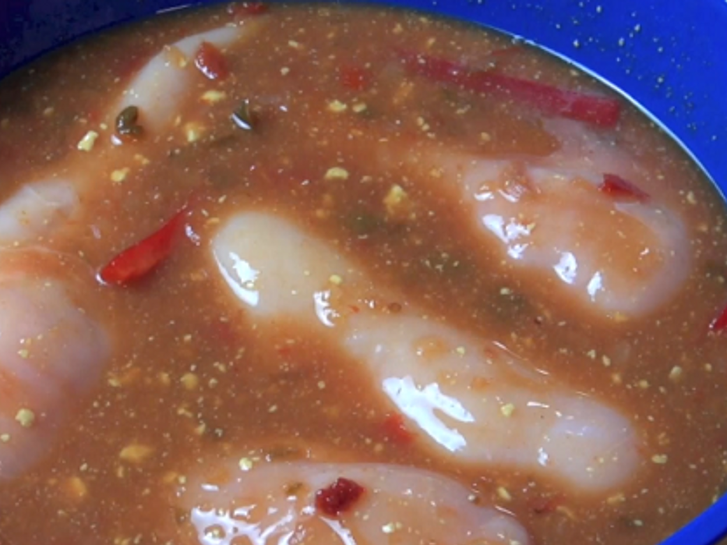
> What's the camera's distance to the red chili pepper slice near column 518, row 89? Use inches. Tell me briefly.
I'd say 19.2 inches.
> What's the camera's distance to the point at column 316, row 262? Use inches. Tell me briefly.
I'd say 17.2 inches.
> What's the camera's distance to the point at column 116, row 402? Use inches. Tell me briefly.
I'd say 16.4 inches.
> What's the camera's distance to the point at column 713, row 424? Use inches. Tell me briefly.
I'd say 16.4 inches.
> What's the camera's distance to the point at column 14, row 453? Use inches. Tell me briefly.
I'd say 16.0 inches.
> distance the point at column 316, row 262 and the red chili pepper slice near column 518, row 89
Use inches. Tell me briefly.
Around 3.5 inches, point to point.
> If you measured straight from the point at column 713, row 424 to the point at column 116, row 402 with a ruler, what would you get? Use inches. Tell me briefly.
approx 5.6 inches
